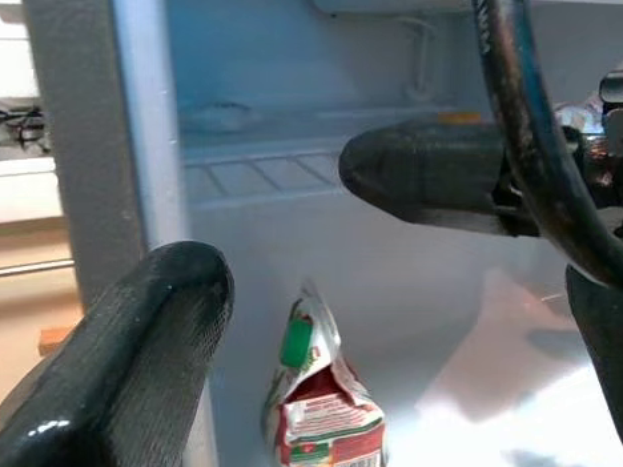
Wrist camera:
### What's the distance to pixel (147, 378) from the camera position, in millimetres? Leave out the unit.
69

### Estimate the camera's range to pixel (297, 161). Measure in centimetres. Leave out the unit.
39.0

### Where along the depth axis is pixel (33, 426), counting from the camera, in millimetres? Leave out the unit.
59

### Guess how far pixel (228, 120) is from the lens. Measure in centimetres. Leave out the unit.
43.9

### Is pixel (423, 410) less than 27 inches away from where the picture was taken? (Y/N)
Y.

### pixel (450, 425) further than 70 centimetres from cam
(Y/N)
N.

